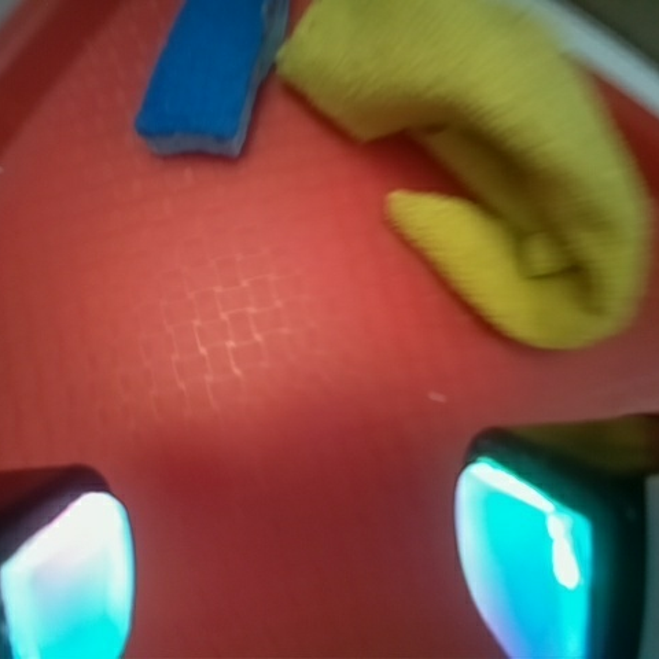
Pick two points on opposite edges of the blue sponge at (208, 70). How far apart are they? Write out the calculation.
Physical span ≈ 3.1 cm
Opposite edges: (161, 53), (257, 89)
Apparent span = sqrt((257 - 161)^2 + (89 - 53)^2) = 103 px
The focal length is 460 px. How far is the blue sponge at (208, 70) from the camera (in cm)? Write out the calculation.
Depth = focal length * physical span / apparent span = 460 * 3.1 / 103 = 13.8 cm
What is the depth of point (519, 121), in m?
0.099
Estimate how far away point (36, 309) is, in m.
0.132
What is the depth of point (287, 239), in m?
0.139
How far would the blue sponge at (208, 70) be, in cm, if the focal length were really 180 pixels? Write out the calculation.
Depth = focal length * physical span / apparent span = 180 * 3.1 / 103 = 5.4 cm
